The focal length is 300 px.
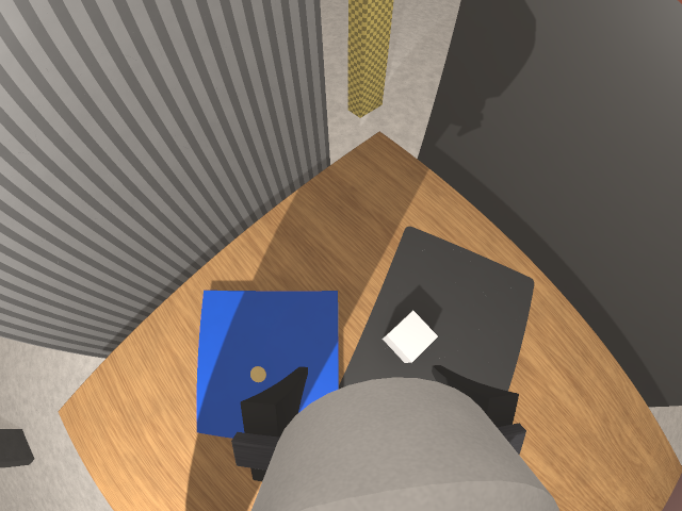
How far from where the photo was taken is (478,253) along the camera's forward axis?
49.3 centimetres

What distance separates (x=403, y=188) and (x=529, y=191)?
0.375 m

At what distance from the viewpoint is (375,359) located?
43.3 centimetres

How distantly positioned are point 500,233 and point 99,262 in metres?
0.814

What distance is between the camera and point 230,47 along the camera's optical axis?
1.309 ft

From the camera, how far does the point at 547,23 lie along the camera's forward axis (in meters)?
0.327

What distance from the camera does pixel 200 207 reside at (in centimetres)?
64.2

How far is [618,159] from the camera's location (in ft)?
1.260

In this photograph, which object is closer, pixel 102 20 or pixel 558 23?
pixel 102 20

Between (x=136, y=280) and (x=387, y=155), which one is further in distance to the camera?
(x=136, y=280)

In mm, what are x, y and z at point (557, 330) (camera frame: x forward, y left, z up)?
(437, -396, -137)

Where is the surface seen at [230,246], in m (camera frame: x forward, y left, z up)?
(0.504, 0.194, 0.016)

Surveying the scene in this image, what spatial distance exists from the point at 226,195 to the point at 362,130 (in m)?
1.387

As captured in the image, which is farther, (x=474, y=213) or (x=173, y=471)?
(x=474, y=213)

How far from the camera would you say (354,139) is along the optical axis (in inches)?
70.60

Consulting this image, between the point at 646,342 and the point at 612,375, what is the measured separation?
35.3 centimetres

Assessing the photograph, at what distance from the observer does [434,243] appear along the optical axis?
501 millimetres
